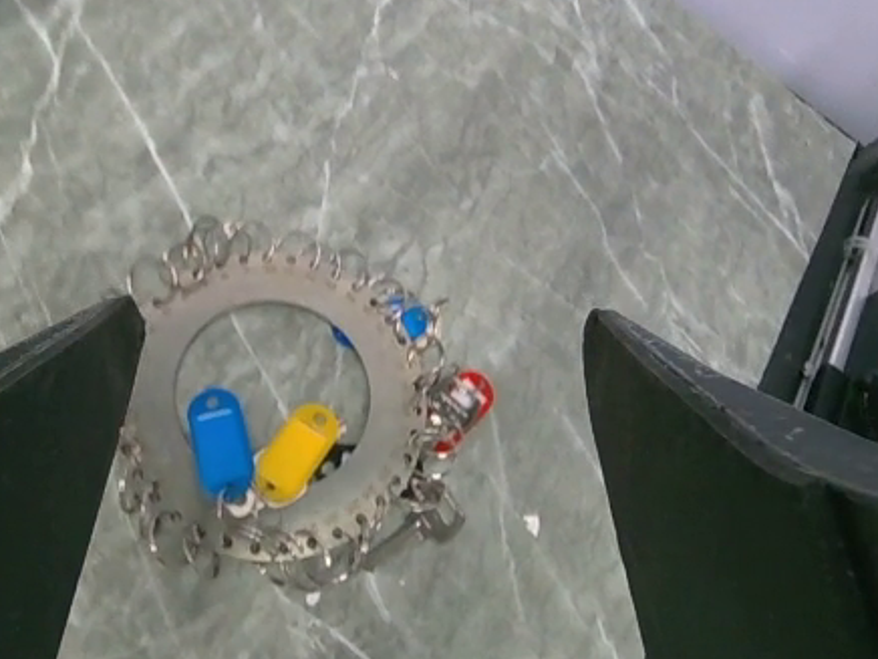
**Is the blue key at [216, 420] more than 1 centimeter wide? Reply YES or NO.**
YES

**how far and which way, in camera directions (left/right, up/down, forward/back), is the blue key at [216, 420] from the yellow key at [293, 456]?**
left by 3.2 centimeters, up by 1.5 centimeters and back by 0.0 centimeters

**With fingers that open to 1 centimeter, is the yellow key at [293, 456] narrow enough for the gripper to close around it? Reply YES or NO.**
NO

